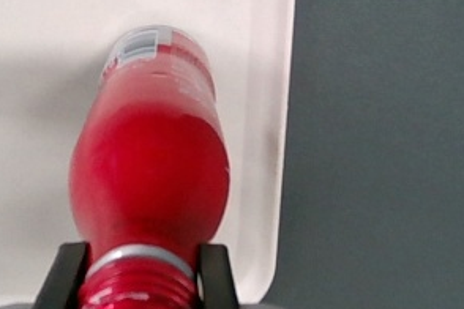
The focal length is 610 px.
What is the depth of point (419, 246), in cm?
32.4
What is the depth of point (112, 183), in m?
0.164
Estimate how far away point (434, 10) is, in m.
0.302
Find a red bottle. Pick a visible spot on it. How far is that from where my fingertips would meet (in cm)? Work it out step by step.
Where the fingertips would meet: at (136, 277), depth ≈ 15.5 cm
Red bottle: at (147, 169), depth ≈ 16.6 cm
Forward = object depth − fingertip depth = 16.6 − 15.5 = 1.1 cm
Right of the fingertips ≈ 0.2 cm
Down from the fingertips ≈ -2.6 cm
Total distance = √(forward² + right² + down²) = √(1.1² + 0.2² + (-2.6)²) = 2.8 cm
